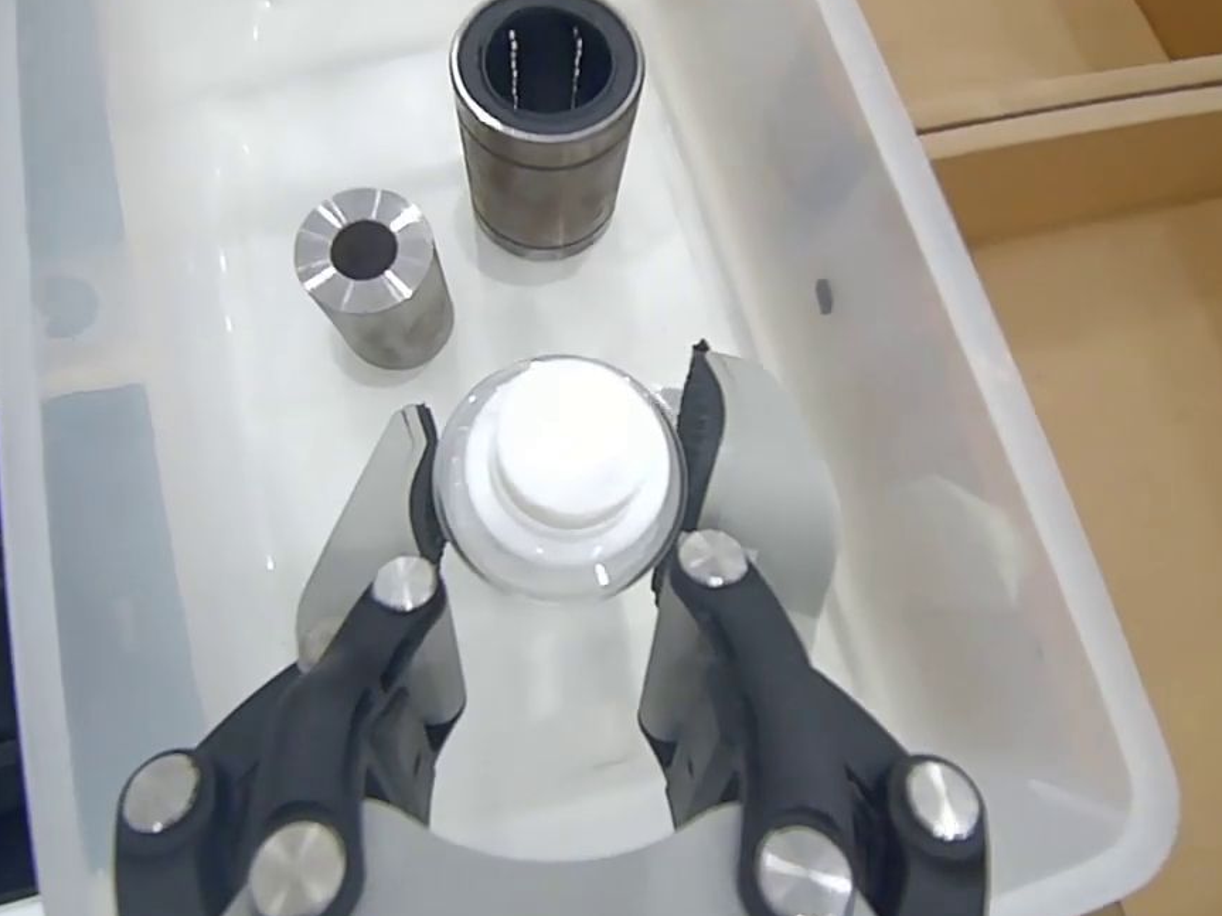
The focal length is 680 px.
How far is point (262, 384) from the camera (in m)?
0.225
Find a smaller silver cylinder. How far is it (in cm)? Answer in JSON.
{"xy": [368, 264], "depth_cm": 19.4}
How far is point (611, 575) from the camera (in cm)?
10.2
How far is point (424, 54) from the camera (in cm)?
25.6
